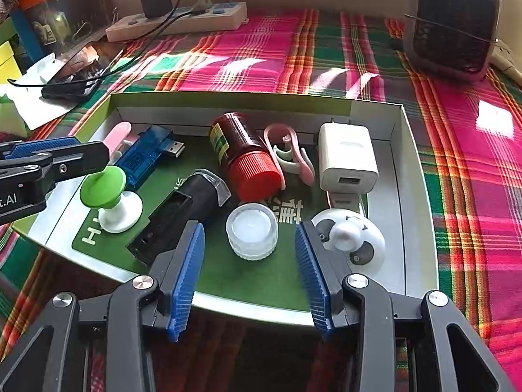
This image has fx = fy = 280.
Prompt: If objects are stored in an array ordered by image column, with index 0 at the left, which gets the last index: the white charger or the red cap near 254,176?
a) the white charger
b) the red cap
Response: a)

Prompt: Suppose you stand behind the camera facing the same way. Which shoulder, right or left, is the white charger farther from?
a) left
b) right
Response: a)

